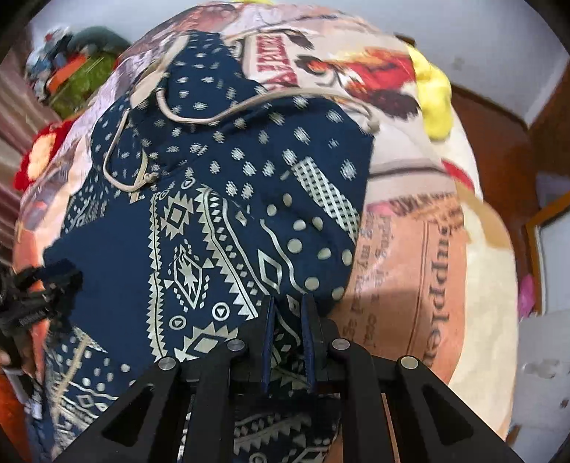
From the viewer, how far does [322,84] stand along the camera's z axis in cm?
20.0

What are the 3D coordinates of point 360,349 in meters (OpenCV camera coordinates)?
(0.027, 0.042, 0.071)

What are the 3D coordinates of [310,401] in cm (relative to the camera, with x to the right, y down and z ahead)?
(1.4, 9.7, 10.2)

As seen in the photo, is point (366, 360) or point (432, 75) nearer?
point (366, 360)

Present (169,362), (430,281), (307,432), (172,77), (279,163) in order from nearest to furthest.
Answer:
(169,362)
(307,432)
(430,281)
(279,163)
(172,77)

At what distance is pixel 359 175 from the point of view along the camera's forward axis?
0.136 meters

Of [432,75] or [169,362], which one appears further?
[432,75]

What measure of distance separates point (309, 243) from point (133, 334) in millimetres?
151

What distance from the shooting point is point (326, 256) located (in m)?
0.125

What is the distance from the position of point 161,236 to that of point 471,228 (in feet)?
0.769

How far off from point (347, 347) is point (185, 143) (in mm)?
208

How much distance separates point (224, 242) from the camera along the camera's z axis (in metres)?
0.145

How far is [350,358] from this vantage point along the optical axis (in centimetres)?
6.6

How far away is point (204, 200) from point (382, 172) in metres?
0.130

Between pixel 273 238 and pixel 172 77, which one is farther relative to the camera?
pixel 172 77

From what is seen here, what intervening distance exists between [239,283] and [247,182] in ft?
0.249

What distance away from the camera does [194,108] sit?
18.2cm

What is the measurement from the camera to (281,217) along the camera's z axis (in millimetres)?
142

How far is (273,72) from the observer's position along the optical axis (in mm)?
194

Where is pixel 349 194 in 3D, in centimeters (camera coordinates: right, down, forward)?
(4.0, -2.3, 13.4)

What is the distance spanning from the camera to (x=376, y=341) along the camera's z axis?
0.362 feet

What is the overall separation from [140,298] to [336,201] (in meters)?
0.162

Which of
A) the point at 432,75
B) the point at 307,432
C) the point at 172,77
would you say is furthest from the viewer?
the point at 432,75
